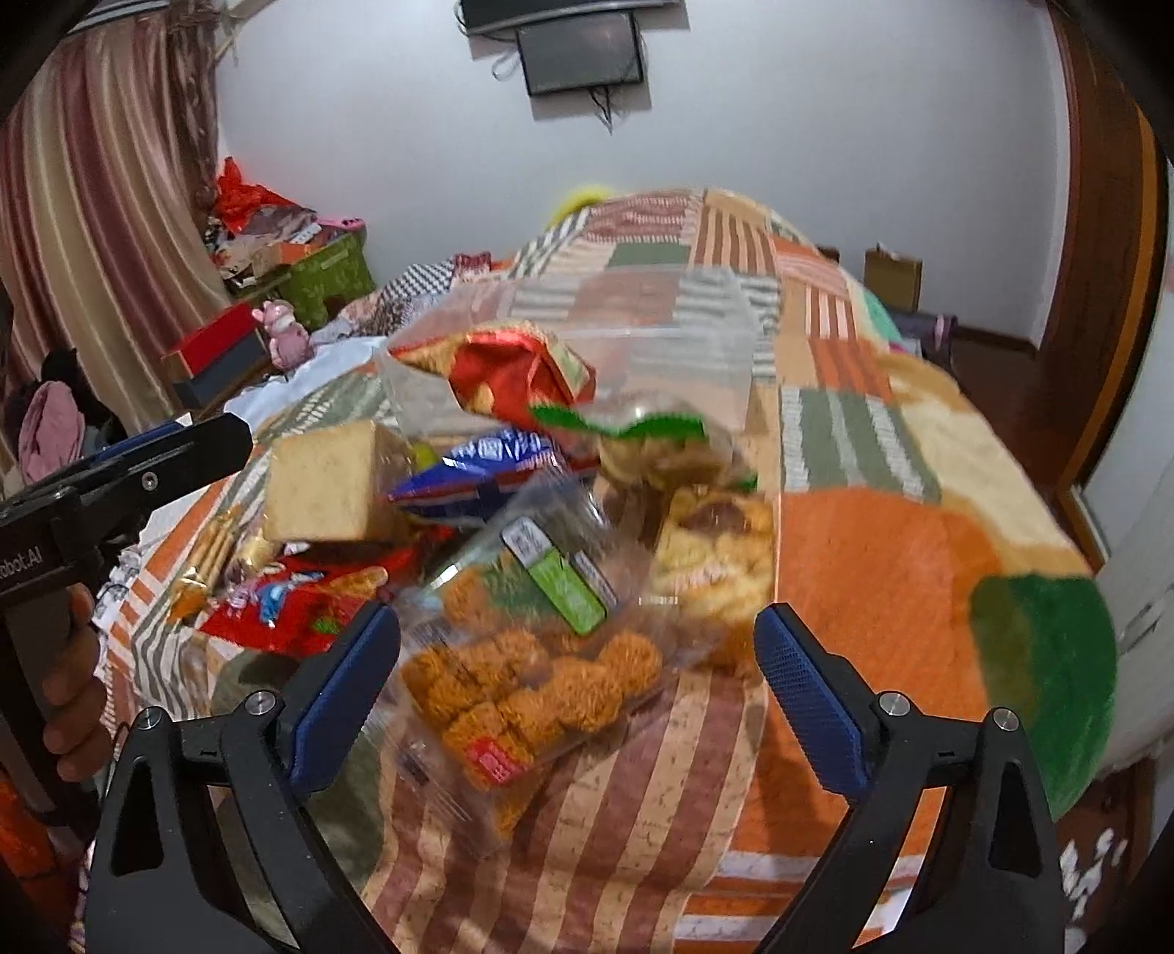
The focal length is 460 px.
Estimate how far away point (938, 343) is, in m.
1.069
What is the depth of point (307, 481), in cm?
18.9
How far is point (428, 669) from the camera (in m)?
0.123
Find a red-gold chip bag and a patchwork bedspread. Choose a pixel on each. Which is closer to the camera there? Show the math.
Red-gold chip bag: at (499, 369), depth: about 21.5 cm
Patchwork bedspread: at (923, 558), depth: about 17.4 cm
Compare the depths: 17.4 < 21.5
Closer to the camera: patchwork bedspread
